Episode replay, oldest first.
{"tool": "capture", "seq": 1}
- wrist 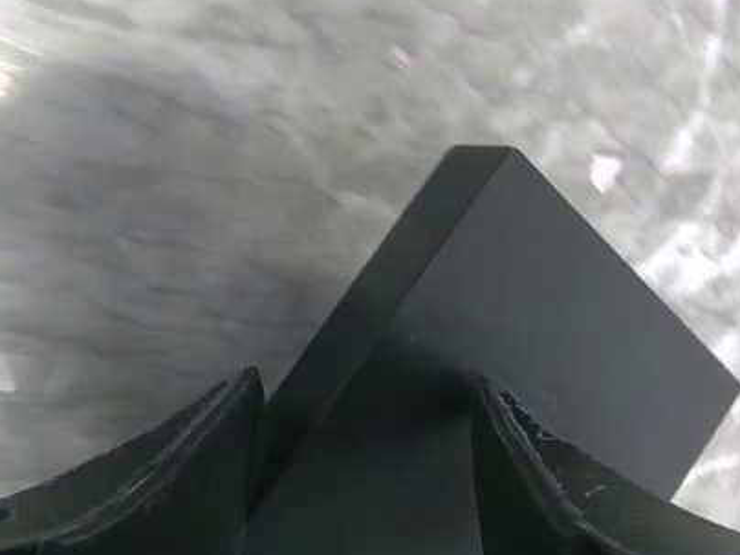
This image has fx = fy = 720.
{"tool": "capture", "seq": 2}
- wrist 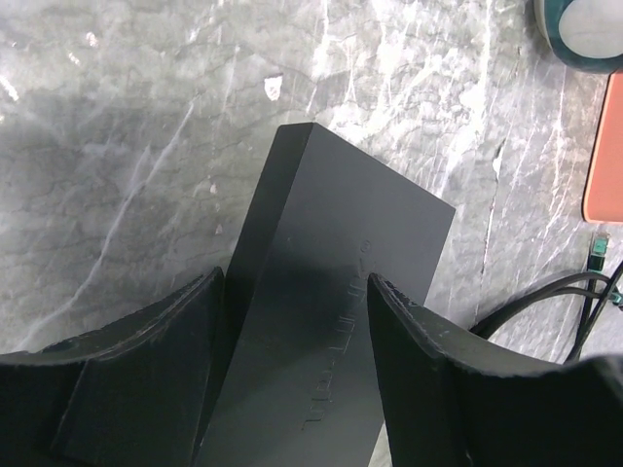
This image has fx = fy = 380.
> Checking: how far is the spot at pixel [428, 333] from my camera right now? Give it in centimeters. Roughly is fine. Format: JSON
{"estimate_cm": 9}
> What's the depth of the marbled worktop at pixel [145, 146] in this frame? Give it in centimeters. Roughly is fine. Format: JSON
{"estimate_cm": 13}
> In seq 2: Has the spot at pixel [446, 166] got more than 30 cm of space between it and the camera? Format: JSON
{"estimate": false}
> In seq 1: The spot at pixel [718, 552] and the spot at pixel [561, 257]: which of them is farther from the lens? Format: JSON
{"estimate": "spot at pixel [561, 257]"}
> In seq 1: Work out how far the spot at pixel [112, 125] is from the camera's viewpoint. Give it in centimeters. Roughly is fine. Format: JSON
{"estimate_cm": 14}
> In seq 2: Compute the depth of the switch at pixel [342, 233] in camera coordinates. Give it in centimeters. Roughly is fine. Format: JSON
{"estimate_cm": 15}
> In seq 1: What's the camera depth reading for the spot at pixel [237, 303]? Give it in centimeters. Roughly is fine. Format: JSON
{"estimate_cm": 15}
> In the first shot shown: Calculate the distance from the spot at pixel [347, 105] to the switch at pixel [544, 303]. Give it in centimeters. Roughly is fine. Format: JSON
{"estimate_cm": 6}
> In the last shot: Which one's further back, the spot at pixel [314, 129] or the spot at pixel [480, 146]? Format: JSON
{"estimate": "spot at pixel [480, 146]"}
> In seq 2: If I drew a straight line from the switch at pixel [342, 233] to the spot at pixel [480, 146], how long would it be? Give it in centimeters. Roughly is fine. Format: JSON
{"estimate_cm": 14}
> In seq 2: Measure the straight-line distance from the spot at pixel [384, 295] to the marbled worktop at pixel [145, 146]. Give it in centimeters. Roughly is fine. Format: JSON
{"estimate_cm": 9}
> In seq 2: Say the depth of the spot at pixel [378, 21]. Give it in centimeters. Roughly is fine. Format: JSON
{"estimate_cm": 18}
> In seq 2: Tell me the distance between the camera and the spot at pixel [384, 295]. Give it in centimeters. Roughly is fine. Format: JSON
{"estimate_cm": 12}
